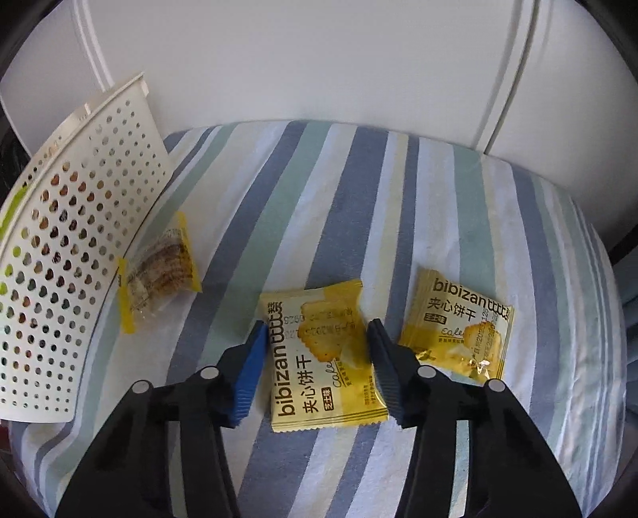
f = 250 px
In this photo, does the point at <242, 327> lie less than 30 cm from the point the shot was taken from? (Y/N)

Y

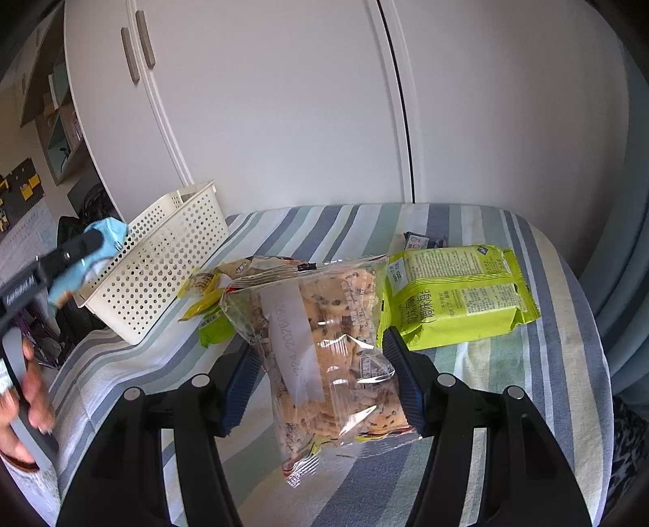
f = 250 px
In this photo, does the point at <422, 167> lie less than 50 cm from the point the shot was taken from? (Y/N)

Y

